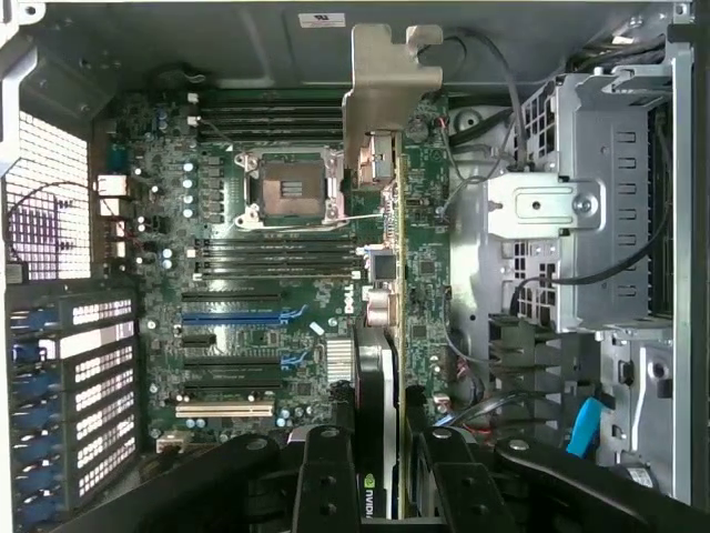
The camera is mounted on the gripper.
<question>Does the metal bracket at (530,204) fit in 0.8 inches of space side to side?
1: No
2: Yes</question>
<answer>1</answer>
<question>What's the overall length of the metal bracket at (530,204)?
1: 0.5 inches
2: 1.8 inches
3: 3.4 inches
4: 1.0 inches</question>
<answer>3</answer>
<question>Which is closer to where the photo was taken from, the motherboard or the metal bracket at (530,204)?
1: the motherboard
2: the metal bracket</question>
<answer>2</answer>
